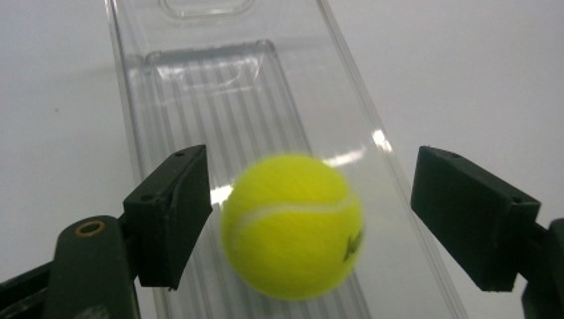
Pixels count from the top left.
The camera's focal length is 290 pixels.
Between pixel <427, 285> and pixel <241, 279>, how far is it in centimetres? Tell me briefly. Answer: Close to 11.9 cm.
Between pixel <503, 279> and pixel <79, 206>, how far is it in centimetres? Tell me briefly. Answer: Close to 19.2 cm.
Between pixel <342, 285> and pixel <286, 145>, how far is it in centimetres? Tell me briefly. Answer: Close to 9.5 cm.
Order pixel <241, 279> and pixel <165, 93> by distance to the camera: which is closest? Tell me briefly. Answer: Going with pixel <241, 279>.
